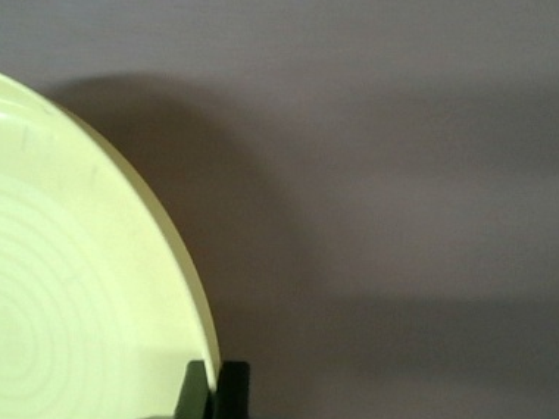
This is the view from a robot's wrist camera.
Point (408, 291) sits 20.2 centimetres from the camera.
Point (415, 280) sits 20.1 centimetres from the camera.
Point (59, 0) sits 20.2 centimetres from the camera.
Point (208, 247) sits 21.3 centimetres from the camera.
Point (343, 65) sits 18.9 centimetres from the camera.
